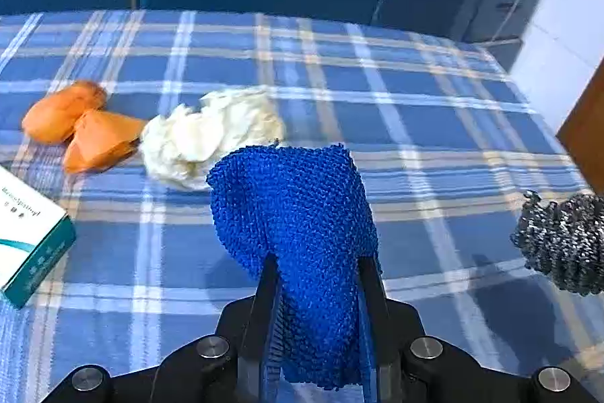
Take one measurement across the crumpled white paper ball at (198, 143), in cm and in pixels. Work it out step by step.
Actual span: about 6.8 cm
Edge pixels: (146, 170), (273, 106)
Span in pixels = sqrt((273 - 146)^2 + (170 - 106)^2) = 142 px
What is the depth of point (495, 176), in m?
0.270
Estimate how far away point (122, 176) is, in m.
0.206
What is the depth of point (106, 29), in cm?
30.6
